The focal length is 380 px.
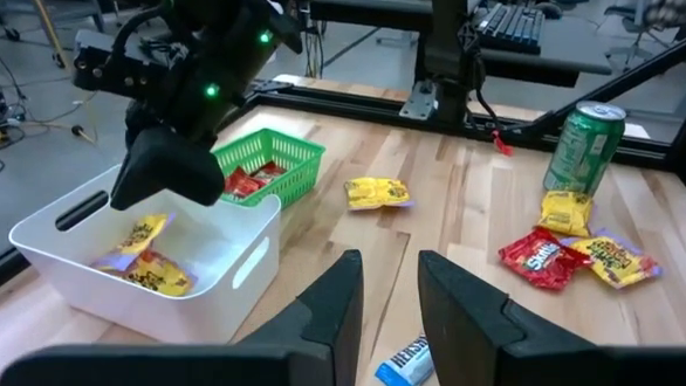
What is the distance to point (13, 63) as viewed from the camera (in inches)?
145.13

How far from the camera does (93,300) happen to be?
319 millimetres

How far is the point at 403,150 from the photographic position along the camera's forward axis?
611mm

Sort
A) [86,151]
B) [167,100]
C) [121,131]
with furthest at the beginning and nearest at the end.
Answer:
1. [121,131]
2. [86,151]
3. [167,100]

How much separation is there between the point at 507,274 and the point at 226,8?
1.165ft

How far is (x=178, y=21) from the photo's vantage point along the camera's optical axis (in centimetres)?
26.4

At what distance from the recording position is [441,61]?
580 mm

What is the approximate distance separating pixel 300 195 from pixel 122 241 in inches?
8.10

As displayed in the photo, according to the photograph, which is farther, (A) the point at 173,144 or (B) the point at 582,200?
(B) the point at 582,200

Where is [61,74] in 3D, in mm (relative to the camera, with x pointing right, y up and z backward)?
(-2551, 1076, -3521)

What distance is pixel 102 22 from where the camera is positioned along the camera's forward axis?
4.269 m

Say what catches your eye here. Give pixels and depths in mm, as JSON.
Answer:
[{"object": "blue bar", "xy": [406, 366], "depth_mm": 291}]

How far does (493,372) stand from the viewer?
0.060 m

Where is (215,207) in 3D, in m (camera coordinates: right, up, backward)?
(-0.133, -0.016, -0.402)

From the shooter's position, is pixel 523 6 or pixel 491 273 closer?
pixel 491 273

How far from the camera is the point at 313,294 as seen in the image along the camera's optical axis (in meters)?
0.077

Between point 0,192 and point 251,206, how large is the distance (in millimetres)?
2372
